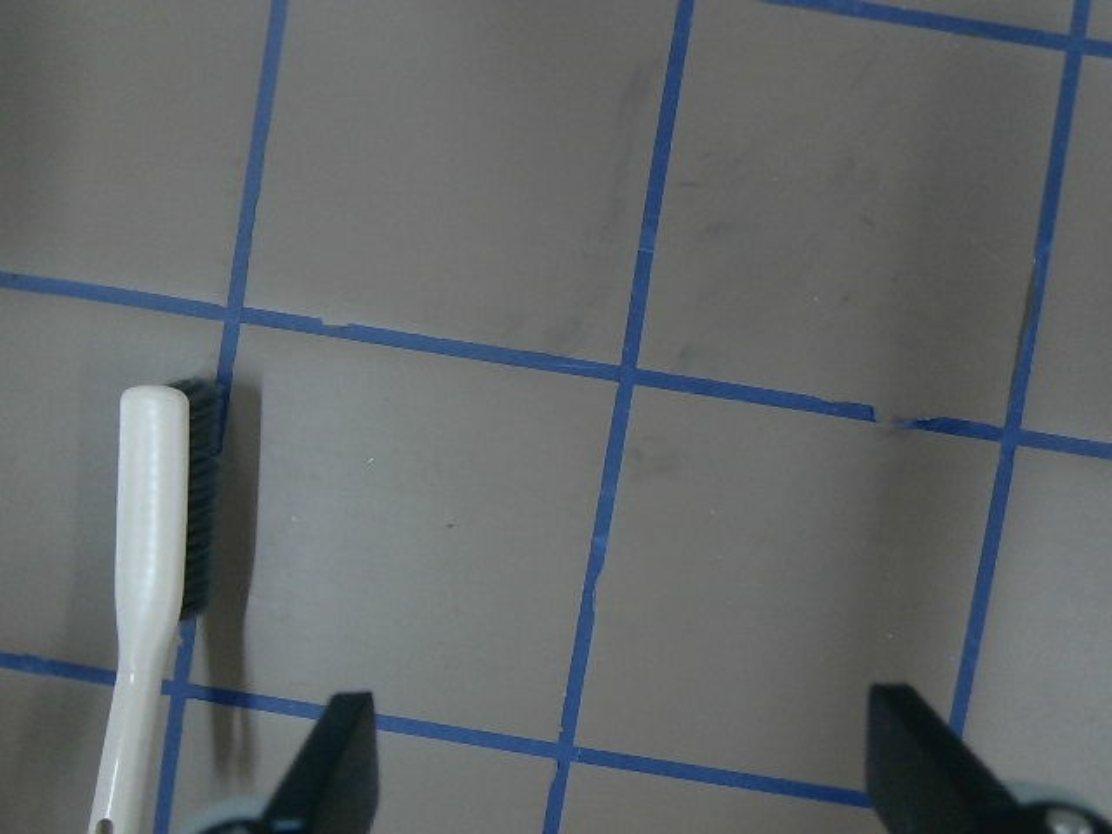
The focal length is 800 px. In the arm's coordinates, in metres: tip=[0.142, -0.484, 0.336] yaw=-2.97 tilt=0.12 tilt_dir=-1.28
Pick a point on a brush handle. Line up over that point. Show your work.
Brush handle: at (152, 496)
Where the gripper would land: (589, 522)
Offset right in the picture ≈ -0.243 m
Offset up in the picture ≈ 0.024 m
Picture right, in the arm's axes = (cos(yaw), sin(yaw)) = (cos(-2.97), sin(-2.97)) = (-0.985, -0.171)
Picture up, in the arm's axes = (-sin(yaw), cos(yaw)) = (0.171, -0.985)
Move = offset right × picture right + offset up × picture up = -0.243 × (-0.985, -0.171) + 0.024 × (0.171, -0.985) = (0.243, 0.018) m
Target = tip + move = (0.142, -0.484) + (0.243, 0.018) = (0.385, -0.466) m
Distance to move = √(0.243² + 0.018²) = 0.244 m
Lined up before moving (within 0.02 m)? 0.244 ≥ 0.02, so no
